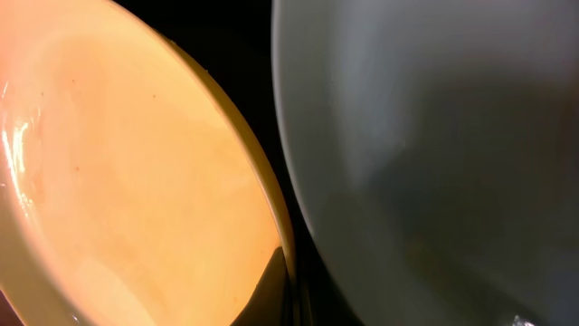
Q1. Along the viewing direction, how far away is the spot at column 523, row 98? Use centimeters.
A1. Approximately 6.4 cm.

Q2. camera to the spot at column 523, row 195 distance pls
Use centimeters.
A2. Its depth is about 6.8 cm.

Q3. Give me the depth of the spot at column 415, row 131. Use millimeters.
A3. Roughly 74 mm.

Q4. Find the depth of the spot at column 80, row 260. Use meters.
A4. Its depth is about 0.147 m.

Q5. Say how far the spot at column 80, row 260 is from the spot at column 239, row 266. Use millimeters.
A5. My estimate is 99 mm.

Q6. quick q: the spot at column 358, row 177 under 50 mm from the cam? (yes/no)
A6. No.

